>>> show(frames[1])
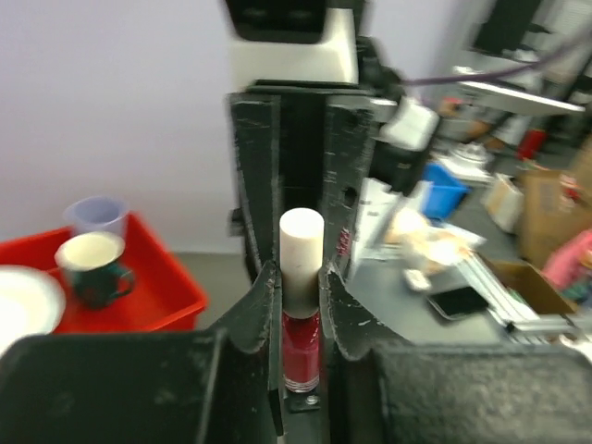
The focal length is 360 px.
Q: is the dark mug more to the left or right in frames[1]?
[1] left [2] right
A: 1
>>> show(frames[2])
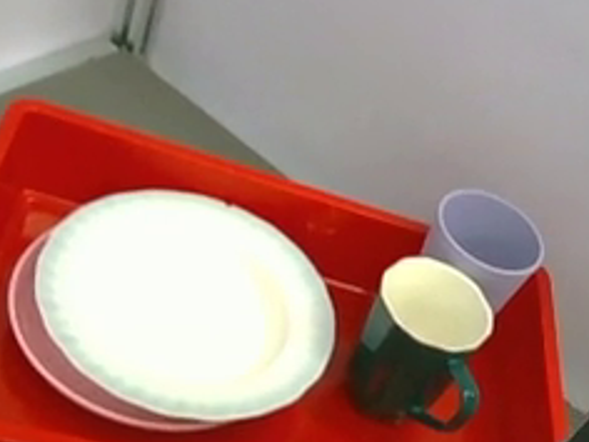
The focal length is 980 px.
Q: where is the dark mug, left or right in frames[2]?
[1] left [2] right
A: 2
